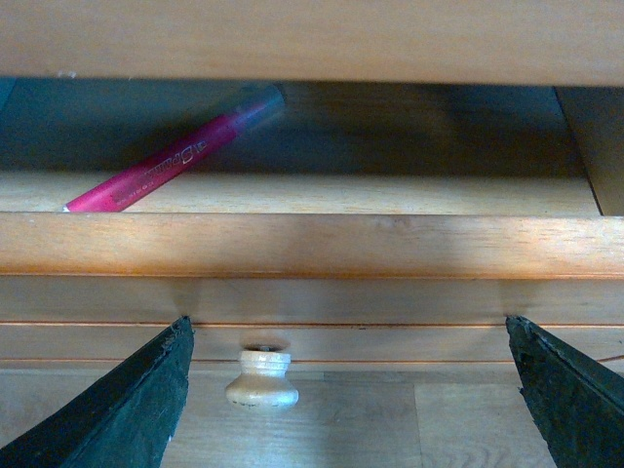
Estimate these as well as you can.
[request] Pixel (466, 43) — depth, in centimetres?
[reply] around 6.5 centimetres
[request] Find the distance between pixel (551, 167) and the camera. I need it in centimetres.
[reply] around 20.7 centimetres
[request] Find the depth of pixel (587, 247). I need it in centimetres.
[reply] around 7.7 centimetres
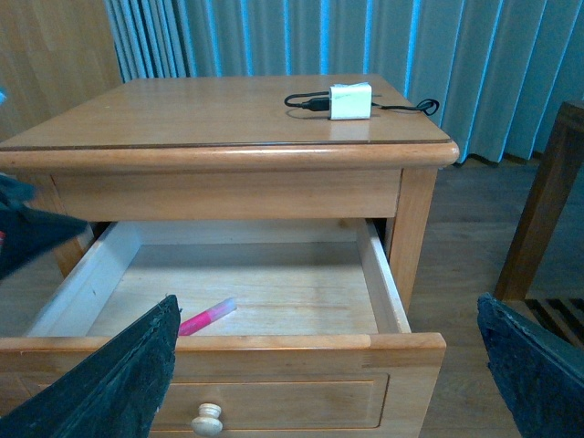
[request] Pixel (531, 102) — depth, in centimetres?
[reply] around 157.1 centimetres
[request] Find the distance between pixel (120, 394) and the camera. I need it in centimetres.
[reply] around 7.2 centimetres
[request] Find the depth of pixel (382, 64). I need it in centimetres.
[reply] around 147.7 centimetres
